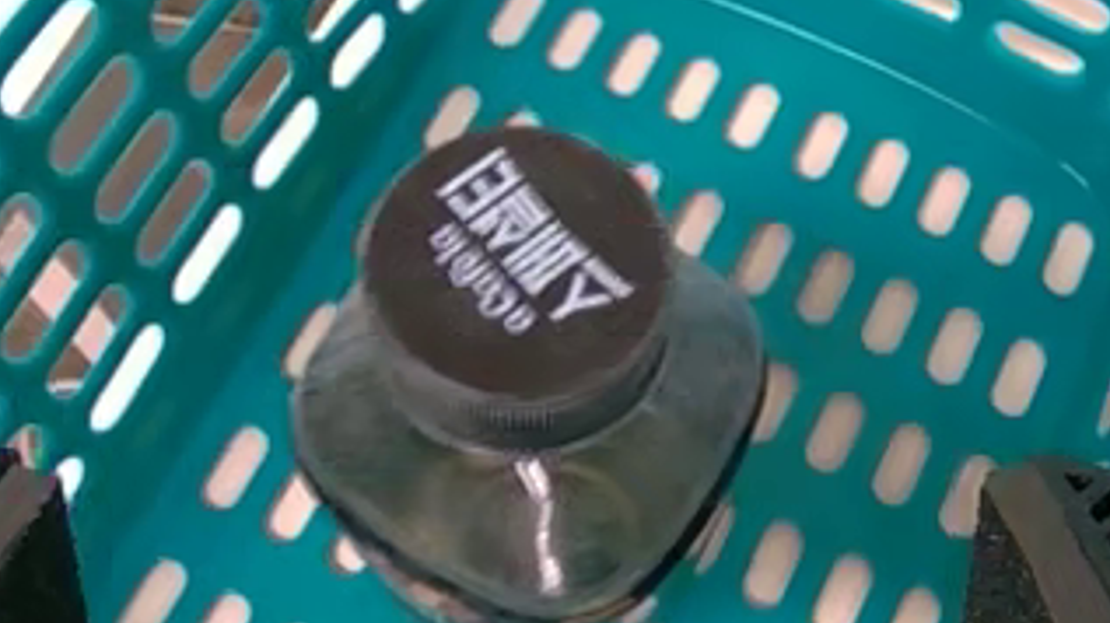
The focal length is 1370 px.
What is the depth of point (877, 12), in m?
0.361
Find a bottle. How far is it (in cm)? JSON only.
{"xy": [526, 400], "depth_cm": 16.5}
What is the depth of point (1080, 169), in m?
0.363
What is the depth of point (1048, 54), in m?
0.345
